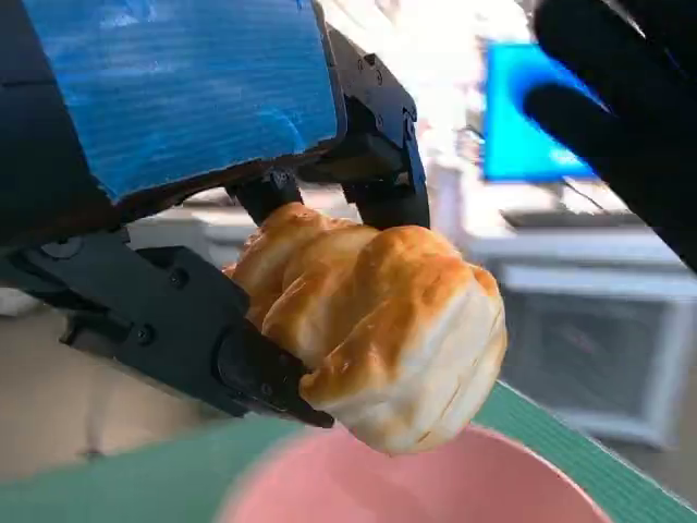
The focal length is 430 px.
> How far from the camera would you say the point at (532, 286) is? I need it in cm. Answer in JSON.
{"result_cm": 102.3}
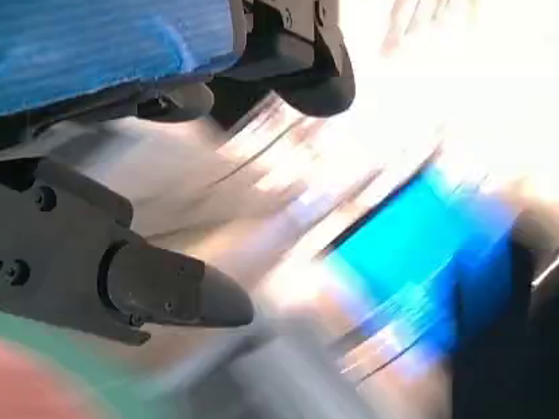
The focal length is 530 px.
> How far from the camera would you say the point at (33, 385) is? I need it in cm. Answer in JSON.
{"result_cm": 28.8}
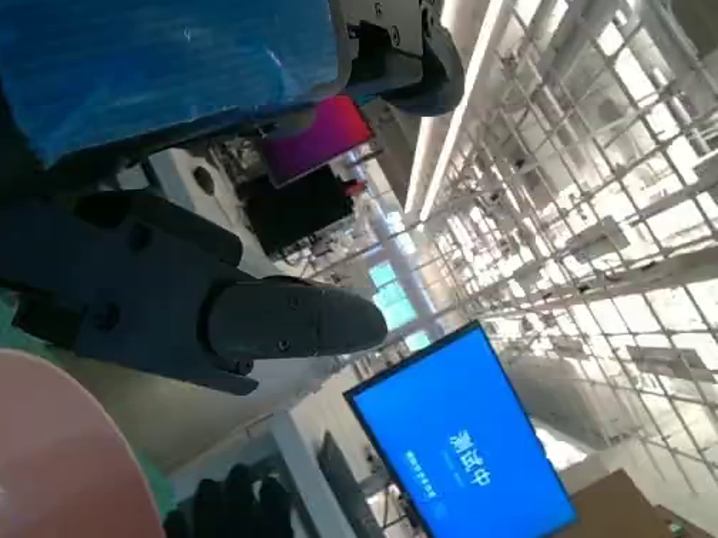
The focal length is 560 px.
> How far from the camera would you say the point at (16, 397) is? I need it in cm. Answer in JSON.
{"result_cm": 28.6}
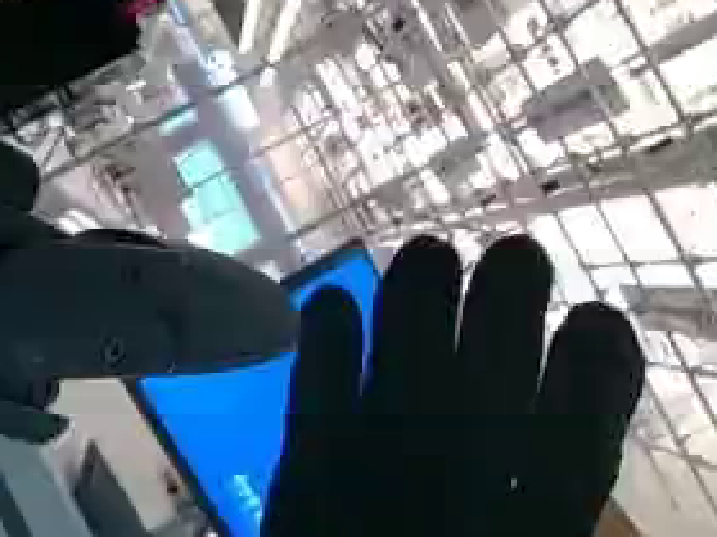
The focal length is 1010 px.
> How far from the camera would you say the point at (309, 86) is? I need it in cm. Answer in JSON.
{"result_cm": 532.2}
